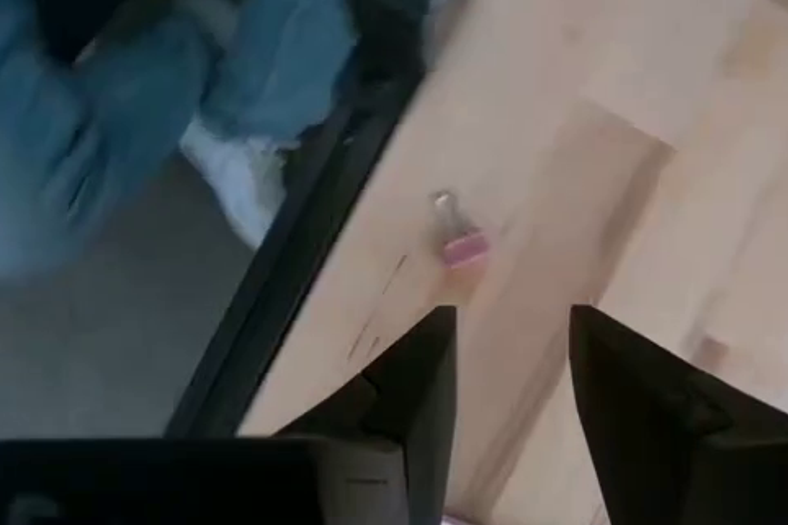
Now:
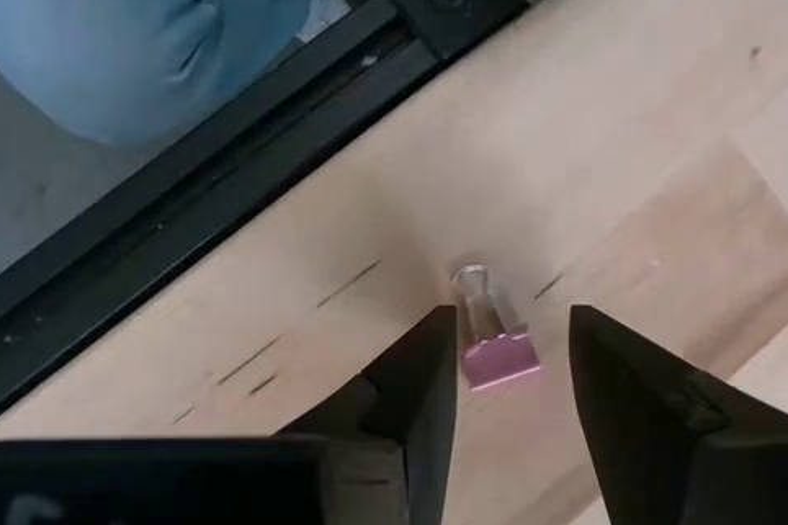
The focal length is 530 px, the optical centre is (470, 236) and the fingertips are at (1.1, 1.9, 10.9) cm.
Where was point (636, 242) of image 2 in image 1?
[547, 179]
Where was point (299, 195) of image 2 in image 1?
[350, 231]
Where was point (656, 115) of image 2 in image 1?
[532, 98]
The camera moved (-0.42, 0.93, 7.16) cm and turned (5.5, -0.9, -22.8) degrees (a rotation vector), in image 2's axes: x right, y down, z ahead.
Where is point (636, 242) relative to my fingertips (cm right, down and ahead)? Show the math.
Match in image 1: (547, 179)
Lens distortion: small
Without the rotation = (547, 179) rotated by (-5.5, 0.9, 22.8) degrees = (561, 265)
Shift in x = 561 - 636 = -75 px
Pixels from centre = 561 - 470 = 91 px
Depth = (focal length * move right - pixels from centre * move ahead) / shift = (530 * (-0.42) - 91 * 7.16) / (-75) = (-222.6 - 651.56) / (-75) = -874.16 / (-75) = 11.7 cm
Right of the camera = (x - centre x) * depth / focal length = (636 - 470) * 11.7 / 530 = 3.7 cm
Down from the camera = (y - centre y) * depth / focal length = (242 - 236) * 11.7 / 530 = 0.1 cm
Offset = (right, down, depth) - fingertips = (3.7, 0.1, 11.7) - (1.1, 1.9, 10.9) = (2.6, -1.8, 0.8) cm
Would the fingertips close on that exact spot? maybe
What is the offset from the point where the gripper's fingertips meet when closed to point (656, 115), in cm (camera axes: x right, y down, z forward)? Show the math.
Match in image 1: (532, 98)
Lens distortion: small
Without the rotation = (532, 98) rotated by (-5.5, 0.9, 22.8) degrees = (577, 185)
Shift in x = 577 - 656 = -79 px
Pixels from centre = 577 - 470 = 107 px
Depth = (focal length * move right - pixels from centre * move ahead) / shift = (530 * (-0.42) - 107 * 7.16) / (-79) = (-222.6 - 766.12) / (-79) = -988.72 / (-79) = 12.5 cm
Right of the camera = (x - centre x) * depth / focal length = (656 - 470) * 12.5 / 530 = 4.4 cm
Down from the camera = (y - centre y) * depth / focal length = (115 - 236) * 12.5 / 530 = -2.9 cm
Offset = (right, down, depth) - fingertips = (4.4, -2.9, 12.5) - (1.1, 1.9, 10.9) = (3.3, -4.8, 1.6) cm
Would the fingertips close on that exact spot? no
